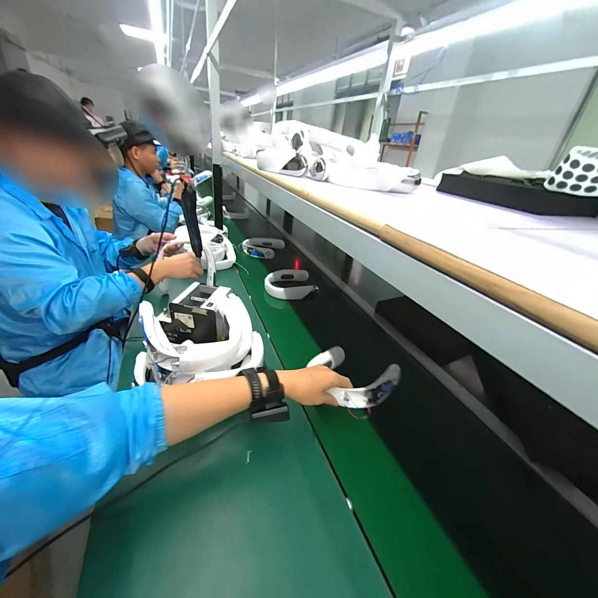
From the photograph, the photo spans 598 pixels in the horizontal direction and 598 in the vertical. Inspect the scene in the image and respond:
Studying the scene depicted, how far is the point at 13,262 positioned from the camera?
0.615 metres

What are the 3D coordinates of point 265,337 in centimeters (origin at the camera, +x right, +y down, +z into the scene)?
(-10.5, 12.0, 86.2)

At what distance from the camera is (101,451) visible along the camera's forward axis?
1.050 feet

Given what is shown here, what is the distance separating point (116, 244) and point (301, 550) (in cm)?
112.5

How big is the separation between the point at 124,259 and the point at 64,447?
3.020 ft

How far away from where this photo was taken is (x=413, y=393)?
88.3cm

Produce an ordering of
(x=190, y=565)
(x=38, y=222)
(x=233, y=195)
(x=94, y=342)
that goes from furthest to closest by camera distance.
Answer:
(x=233, y=195) > (x=94, y=342) > (x=38, y=222) > (x=190, y=565)

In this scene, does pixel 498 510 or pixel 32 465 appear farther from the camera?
pixel 498 510

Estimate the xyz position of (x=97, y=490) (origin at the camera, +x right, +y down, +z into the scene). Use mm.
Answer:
(-233, 221, 317)

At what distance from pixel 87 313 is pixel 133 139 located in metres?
1.136

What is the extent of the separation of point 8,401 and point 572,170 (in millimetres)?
984

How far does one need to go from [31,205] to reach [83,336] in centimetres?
39.7

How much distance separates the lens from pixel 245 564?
40.3 centimetres

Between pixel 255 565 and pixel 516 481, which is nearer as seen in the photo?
pixel 255 565

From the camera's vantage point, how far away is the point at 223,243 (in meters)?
1.315

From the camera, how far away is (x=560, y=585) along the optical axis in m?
0.525

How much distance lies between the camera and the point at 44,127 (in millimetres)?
628

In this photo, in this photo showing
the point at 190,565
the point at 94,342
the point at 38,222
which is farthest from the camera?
the point at 94,342

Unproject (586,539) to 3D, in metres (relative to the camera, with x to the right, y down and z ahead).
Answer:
(0.571, 0.478, 0.545)

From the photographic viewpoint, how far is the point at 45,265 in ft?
2.109

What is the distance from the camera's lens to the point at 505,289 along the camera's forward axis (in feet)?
0.676

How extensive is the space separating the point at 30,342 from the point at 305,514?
0.891 metres

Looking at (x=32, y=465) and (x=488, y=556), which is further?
(x=488, y=556)
